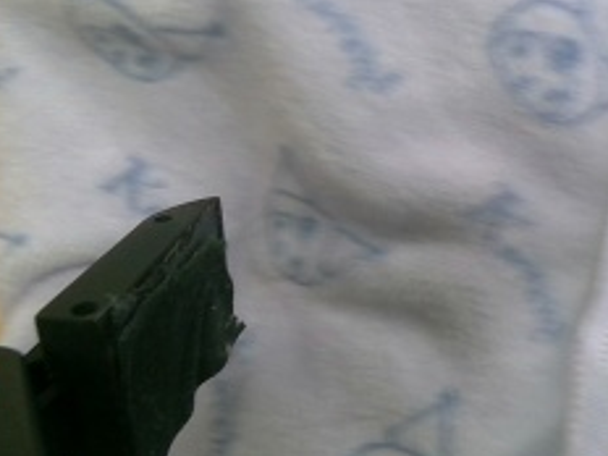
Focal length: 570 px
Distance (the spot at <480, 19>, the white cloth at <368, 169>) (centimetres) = 3.1
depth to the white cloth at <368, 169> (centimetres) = 9.4
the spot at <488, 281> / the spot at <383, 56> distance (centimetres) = 4.1
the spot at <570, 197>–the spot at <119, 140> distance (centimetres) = 8.6
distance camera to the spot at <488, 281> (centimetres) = 9.0
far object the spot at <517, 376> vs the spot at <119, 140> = spot at <119, 140>
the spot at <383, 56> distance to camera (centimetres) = 9.2
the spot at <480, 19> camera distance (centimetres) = 8.9
